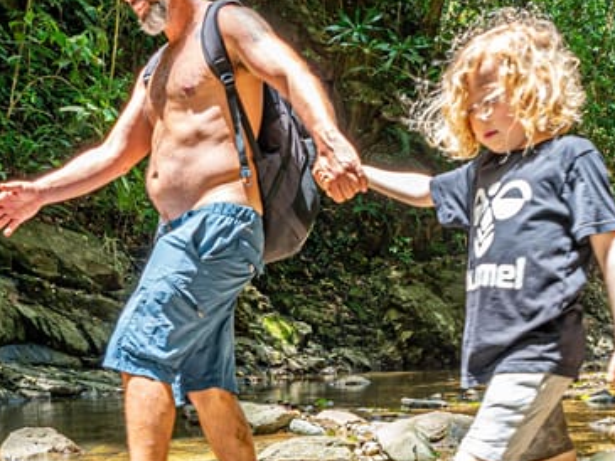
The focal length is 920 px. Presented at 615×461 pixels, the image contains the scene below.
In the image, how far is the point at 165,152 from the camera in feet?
10.1

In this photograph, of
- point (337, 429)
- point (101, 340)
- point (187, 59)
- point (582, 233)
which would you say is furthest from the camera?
point (101, 340)

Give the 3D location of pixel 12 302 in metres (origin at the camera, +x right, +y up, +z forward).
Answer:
(-2.36, -0.61, 8.24)

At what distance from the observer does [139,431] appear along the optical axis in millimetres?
2802

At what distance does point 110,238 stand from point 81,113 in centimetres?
190

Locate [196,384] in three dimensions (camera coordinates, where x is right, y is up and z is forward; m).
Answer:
(-0.33, -0.48, 2.99)

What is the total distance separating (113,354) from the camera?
2.88m

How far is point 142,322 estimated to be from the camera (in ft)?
9.35

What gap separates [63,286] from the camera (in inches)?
346

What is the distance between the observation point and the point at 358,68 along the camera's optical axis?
12.0 m

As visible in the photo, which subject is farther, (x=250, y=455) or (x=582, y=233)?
(x=250, y=455)

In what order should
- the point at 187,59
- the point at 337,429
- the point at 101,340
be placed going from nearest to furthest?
the point at 187,59 → the point at 337,429 → the point at 101,340

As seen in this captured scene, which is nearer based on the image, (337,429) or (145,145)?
(145,145)

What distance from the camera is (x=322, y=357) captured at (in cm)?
1020

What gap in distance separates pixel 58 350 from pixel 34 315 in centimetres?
37

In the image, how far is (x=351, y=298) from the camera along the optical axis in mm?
11303

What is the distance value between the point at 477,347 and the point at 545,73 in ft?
2.40

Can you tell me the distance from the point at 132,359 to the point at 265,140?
0.82 m

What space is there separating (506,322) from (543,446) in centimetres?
33

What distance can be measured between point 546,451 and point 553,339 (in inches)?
11.8

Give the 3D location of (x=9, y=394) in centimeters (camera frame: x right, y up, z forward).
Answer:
(-212, -122, 729)

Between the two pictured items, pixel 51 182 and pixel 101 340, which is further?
pixel 101 340

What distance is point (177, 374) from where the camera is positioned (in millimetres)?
2913
